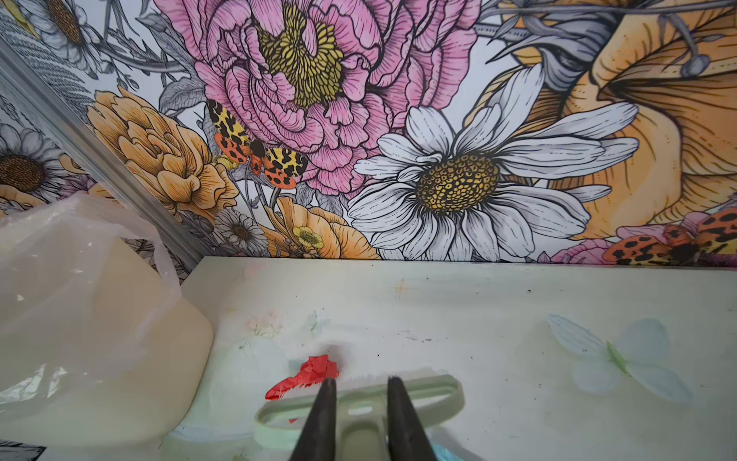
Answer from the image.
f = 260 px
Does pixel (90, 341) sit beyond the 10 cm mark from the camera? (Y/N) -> Y.
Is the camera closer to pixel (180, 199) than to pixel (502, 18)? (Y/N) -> N.
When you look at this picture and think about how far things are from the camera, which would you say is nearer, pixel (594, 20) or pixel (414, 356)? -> Pixel (594, 20) sits closer.
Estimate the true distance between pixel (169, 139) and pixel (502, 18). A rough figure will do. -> Roughly 49 cm in a straight line.
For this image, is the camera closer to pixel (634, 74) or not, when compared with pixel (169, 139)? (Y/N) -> Y.
